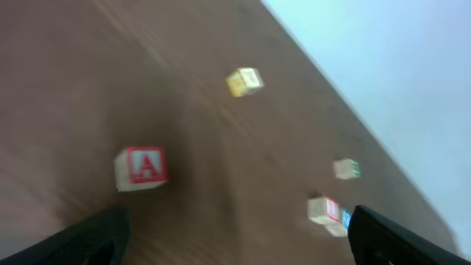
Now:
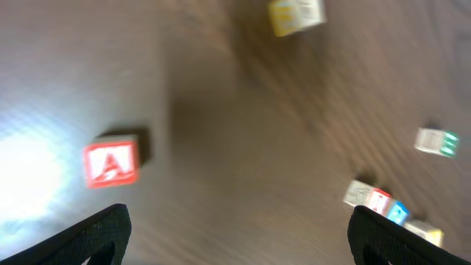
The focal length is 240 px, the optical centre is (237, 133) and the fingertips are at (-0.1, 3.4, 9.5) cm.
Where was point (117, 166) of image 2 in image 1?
[151, 167]
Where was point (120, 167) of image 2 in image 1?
[153, 168]
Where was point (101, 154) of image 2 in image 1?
[139, 153]
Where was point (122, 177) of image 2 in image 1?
[155, 177]
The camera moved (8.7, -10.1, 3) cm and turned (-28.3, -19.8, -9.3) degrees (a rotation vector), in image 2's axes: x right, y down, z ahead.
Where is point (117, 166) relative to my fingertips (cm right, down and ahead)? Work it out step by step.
Same point in image 1: (151, 167)
Lens distortion: small
Without the rotation = (151, 167) rotated by (28.3, 19.8, 9.3) degrees = (242, 37)
Parallax in y = 37 - 166 = -129 px
Pixels from centre = 37 - 133 = -96 px
Depth = (focal length × move down - pixels from centre × move ahead) / parallax = (240 × (-10.1) - (-96) × 3) / (-129) = (-2424 - (-288)) / (-129) = -2136 / (-129) = 16.6 cm
Right of the camera = (x - centre x) × depth / focal length = (117 - 237) × 16.6 / 240 = -8.3 cm
Down from the camera = (y - centre y) × depth / focal length = (166 - 133) × 16.6 / 240 = 2.3 cm
Offset = (right, down, depth) - fingertips = (-8.3, 2.3, 16.6) - (-0.1, 3.4, 9.5) = (-8.2, -1.1, 7.1) cm
Would closing now pinch that exact spot? no
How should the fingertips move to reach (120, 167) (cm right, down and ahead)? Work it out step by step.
Same point in image 1: (153, 168)
Lens distortion: small
Without the rotation = (153, 168) rotated by (28.3, 19.8, 9.3) degrees = (243, 39)
Parallax in y = 39 - 167 = -128 px
Pixels from centre = 39 - 133 = -94 px
Depth = (focal length × move down - pixels from centre × move ahead) / parallax = (240 × (-10.1) - (-94) × 3) / (-128) = (-2424 - (-282)) / (-128) = -2142 / (-128) = 16.7 cm
Right of the camera = (x - centre x) × depth / focal length = (120 - 237) × 16.7 / 240 = -8.1 cm
Down from the camera = (y - centre y) × depth / focal length = (167 - 133) × 16.7 / 240 = 2.4 cm
Offset = (right, down, depth) - fingertips = (-8.1, 2.4, 16.7) - (-0.1, 3.4, 9.5) = (-8.0, -1.0, 7.2) cm
Would closing now pinch that exact spot? no
